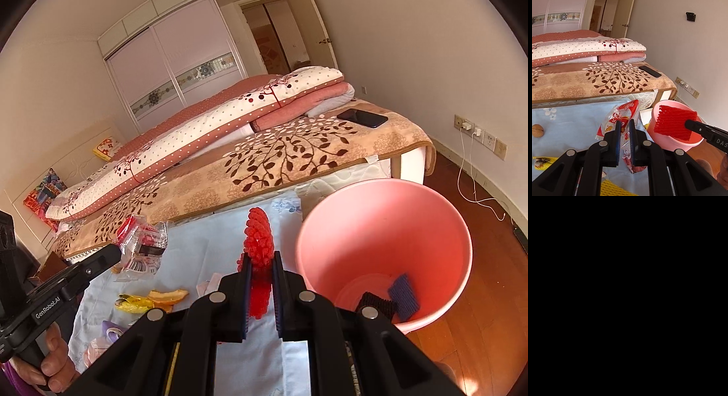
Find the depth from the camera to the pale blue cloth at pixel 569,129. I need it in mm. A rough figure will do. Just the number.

247

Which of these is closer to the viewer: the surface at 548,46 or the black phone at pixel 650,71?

surface at 548,46

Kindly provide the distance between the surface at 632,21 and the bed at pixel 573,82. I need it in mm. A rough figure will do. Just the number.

2484

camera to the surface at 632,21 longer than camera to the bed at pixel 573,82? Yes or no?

Yes.

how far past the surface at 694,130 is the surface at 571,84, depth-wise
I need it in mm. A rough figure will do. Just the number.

236

